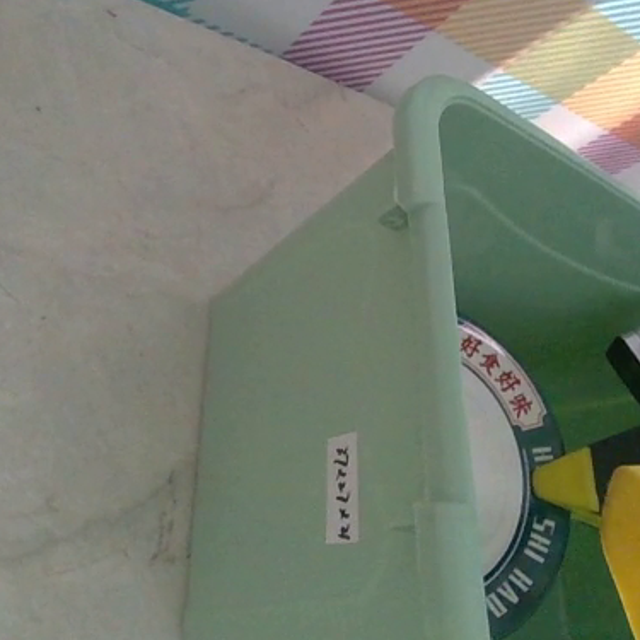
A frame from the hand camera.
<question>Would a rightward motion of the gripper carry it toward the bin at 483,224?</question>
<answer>Yes.</answer>
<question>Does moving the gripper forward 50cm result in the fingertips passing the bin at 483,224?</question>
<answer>Yes.</answer>
